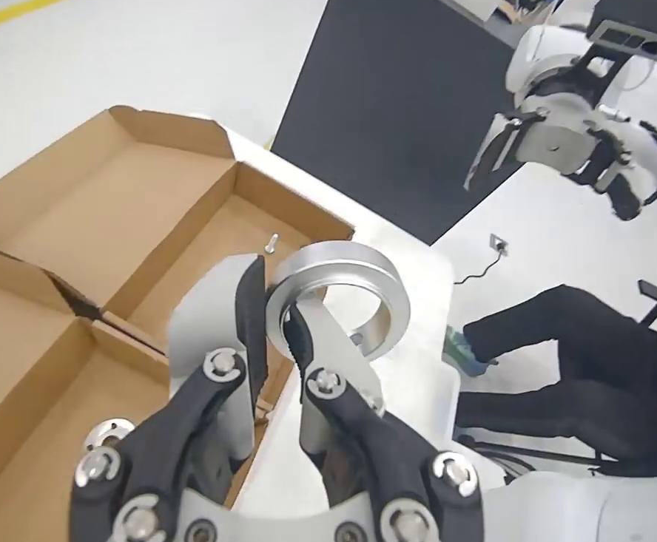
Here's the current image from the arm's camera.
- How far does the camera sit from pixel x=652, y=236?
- around 128.3 in
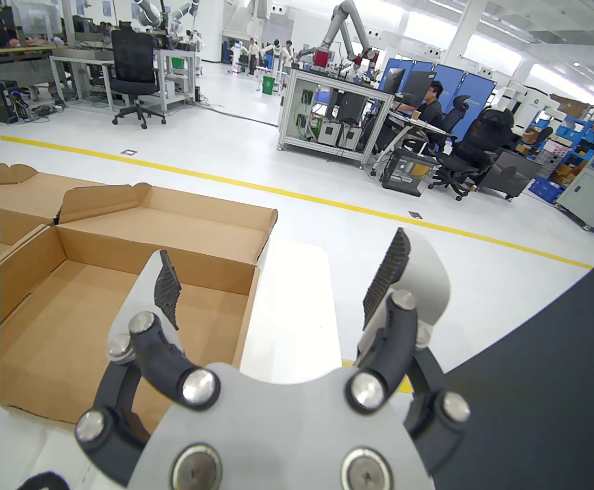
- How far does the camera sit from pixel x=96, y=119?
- around 109.6 in
